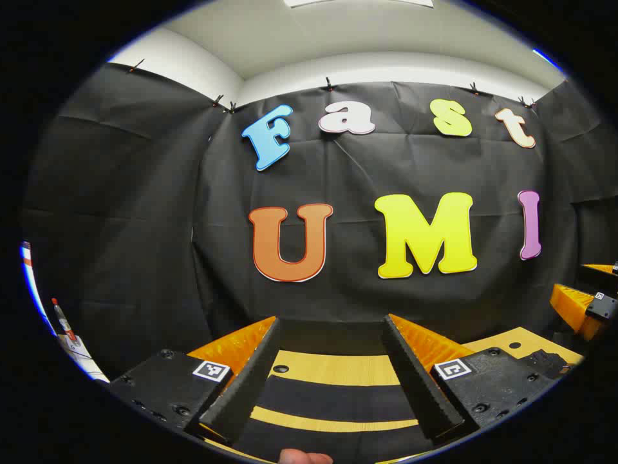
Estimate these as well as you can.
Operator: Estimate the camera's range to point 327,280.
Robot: It's about 65.7 cm away.
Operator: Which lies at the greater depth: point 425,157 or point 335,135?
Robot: My answer is point 335,135.
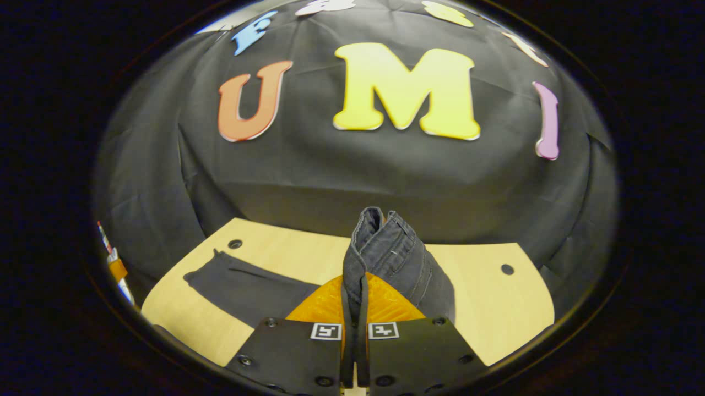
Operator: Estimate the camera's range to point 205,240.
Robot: It's about 46.6 cm away.
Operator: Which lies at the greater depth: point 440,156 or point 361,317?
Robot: My answer is point 440,156.
